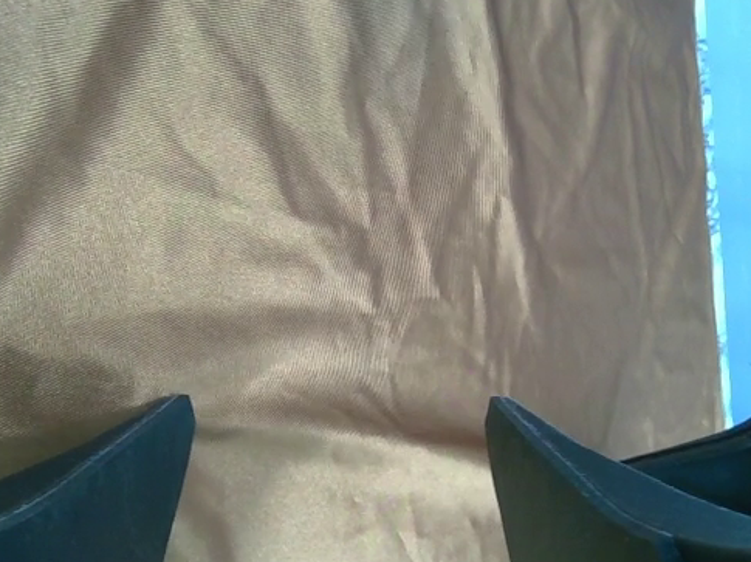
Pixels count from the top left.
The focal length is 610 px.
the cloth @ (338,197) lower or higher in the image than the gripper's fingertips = higher
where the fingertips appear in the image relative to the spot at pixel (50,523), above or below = above
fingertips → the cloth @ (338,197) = 6.6 centimetres
